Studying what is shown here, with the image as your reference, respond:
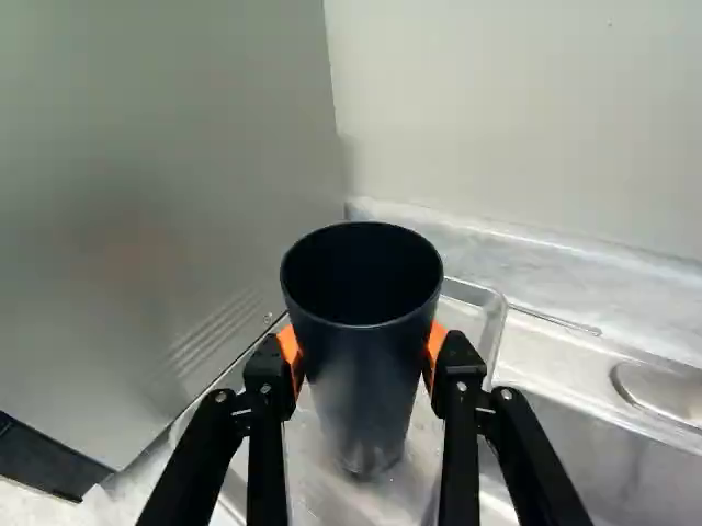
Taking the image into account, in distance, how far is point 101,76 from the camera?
0.133 m

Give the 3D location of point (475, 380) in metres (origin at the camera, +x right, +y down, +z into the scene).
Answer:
(0.052, 0.048, 0.119)

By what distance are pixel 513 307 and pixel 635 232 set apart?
0.488 feet

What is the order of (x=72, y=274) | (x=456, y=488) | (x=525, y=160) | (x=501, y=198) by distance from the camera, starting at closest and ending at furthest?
1. (x=456, y=488)
2. (x=72, y=274)
3. (x=525, y=160)
4. (x=501, y=198)

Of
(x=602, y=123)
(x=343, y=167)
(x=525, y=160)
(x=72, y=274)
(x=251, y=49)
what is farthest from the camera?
(x=343, y=167)

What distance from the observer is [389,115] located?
33.7cm

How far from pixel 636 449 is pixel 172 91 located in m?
0.478

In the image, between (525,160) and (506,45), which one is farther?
(525,160)

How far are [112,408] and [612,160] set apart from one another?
48.4 centimetres

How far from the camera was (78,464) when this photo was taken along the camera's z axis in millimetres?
176

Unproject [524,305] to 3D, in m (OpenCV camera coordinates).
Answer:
(0.222, 0.041, 0.353)

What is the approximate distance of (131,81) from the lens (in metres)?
0.144

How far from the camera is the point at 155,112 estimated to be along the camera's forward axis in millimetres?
159

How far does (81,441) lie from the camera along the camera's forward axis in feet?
0.568

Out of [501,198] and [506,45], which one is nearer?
[506,45]

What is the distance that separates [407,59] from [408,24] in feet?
0.100

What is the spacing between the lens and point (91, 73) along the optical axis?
0.129 m

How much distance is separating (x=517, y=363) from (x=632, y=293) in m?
0.151

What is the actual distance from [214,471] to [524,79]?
38.1cm

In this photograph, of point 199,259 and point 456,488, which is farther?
point 199,259

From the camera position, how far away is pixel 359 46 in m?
0.310

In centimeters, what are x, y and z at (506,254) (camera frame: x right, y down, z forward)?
(18.8, -2.6, 33.7)

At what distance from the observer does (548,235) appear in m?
0.315
